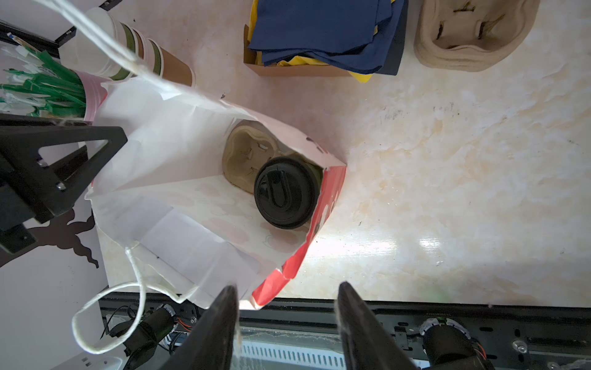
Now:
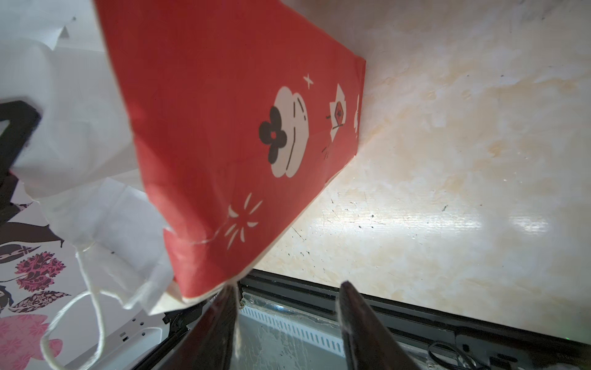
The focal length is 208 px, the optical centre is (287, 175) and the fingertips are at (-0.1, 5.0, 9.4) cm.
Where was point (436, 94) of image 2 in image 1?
[349, 151]
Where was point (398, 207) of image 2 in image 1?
[333, 225]
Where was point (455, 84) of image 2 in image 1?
[358, 146]
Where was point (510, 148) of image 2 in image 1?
[388, 185]
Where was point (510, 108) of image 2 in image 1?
[386, 162]
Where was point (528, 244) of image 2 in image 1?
[404, 242]
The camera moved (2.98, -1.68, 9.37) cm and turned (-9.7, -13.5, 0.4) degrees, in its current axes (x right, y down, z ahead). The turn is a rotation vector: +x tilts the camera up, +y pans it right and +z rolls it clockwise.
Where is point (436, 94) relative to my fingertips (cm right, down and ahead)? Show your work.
Match in image 1: (349, 151)
Lens distortion: small
Corrected for the turn = (349, 151) rotated by (9.7, 13.5, -0.4) degrees = (411, 109)
Parallax in x = 411 - 436 = -25 px
Pixels from centre = 411 - 287 = 124 px
Depth = (focal length · move right - pixels from centre · move ahead) / parallax = (208 · 2.98 - 124 · 9.37) / (-25) = (619.84 - 1161.88) / (-25) = -542.04 / (-25) = 21.7 cm
Right of the camera ≈ 15.6 cm
Down from the camera ≈ -7.9 cm
From the fingertips = (right, down, depth) - fingertips = (15.6, -7.9, 21.7) - (-0.1, 5.0, 9.4) = (15.7, -12.9, 12.3) cm
Is that point where the fingertips would close? no
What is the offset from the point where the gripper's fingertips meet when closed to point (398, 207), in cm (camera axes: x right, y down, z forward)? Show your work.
Match in image 1: (333, 225)
Lens distortion: small, but non-square pixels can throw off triangulation
Depth ≈ 26.7 cm
Right of the camera ≈ 14.3 cm
Down from the camera ≈ 3.8 cm
From the fingertips = (right, down, depth) - fingertips = (14.3, 3.8, 26.7) - (-0.1, 5.0, 9.4) = (14.4, -1.2, 17.3) cm
Is that point where the fingertips would close? no
